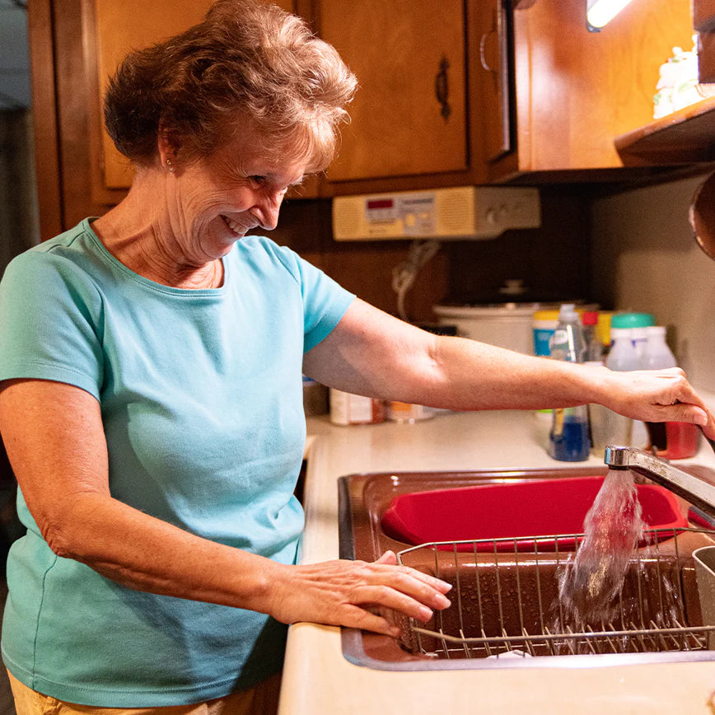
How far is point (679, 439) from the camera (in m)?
1.39
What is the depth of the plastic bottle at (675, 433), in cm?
141.9
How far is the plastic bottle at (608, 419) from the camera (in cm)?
147.2
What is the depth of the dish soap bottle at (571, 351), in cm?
145.2
